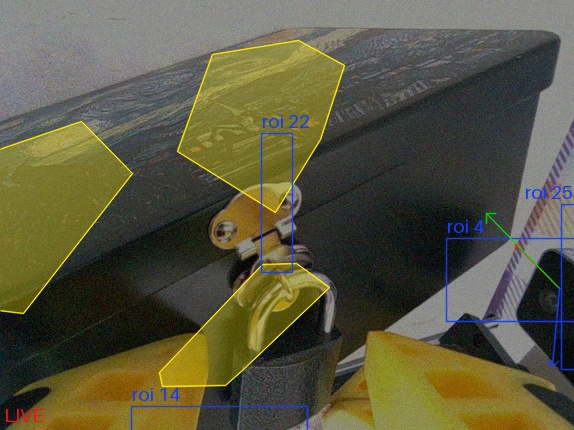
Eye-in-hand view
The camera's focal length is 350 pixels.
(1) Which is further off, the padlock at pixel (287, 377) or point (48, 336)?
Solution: The padlock at pixel (287, 377).
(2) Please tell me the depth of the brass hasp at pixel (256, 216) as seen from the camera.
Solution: Approx. 3.1 inches.
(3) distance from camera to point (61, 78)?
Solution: Approx. 7.7 inches.
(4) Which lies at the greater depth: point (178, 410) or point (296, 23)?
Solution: Point (296, 23).
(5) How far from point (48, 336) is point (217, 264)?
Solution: Approx. 1.4 inches.
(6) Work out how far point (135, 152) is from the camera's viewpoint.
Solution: Approx. 4.0 inches.
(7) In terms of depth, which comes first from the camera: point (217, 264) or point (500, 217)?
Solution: Point (217, 264).
